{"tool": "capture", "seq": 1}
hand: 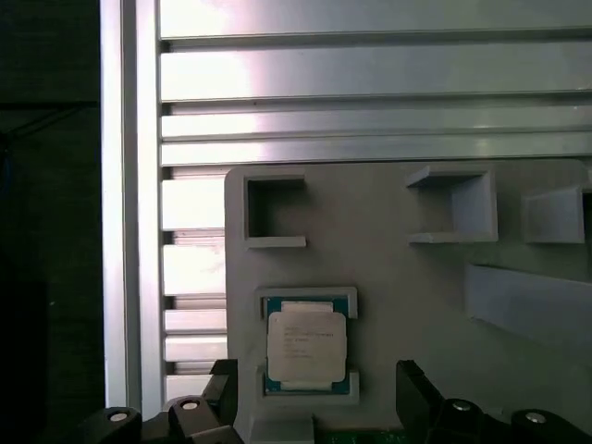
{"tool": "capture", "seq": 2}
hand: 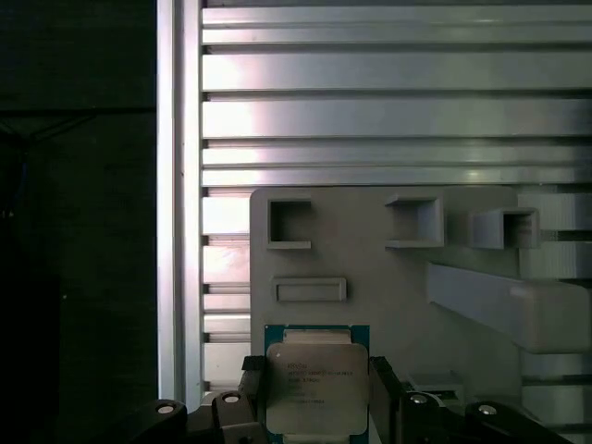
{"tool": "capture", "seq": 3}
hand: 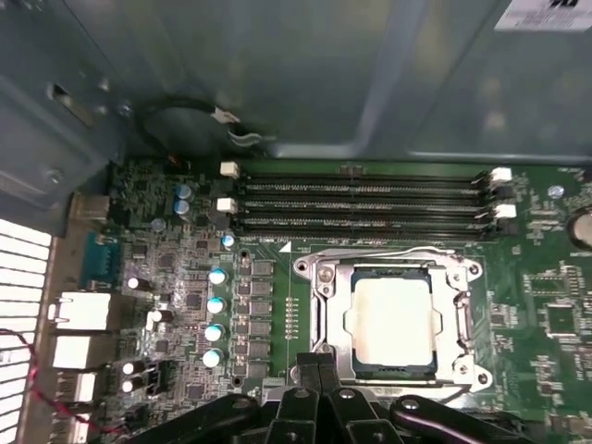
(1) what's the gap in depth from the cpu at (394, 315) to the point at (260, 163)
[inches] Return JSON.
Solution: {"answer_in": 1.2}
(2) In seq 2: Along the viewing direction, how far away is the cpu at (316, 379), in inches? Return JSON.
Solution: {"answer_in": 5.7}
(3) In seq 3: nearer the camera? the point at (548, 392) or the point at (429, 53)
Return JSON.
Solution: {"answer": "point at (429, 53)"}
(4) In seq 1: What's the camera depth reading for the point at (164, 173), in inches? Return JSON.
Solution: {"answer_in": 9.0}
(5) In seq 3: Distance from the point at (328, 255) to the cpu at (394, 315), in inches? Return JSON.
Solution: {"answer_in": 1.8}
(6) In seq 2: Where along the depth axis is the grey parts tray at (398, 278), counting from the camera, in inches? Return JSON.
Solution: {"answer_in": 11.6}
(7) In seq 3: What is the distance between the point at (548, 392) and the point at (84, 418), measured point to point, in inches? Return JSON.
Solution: {"answer_in": 8.7}
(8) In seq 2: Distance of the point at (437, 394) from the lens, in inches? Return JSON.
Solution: {"answer_in": 10.7}
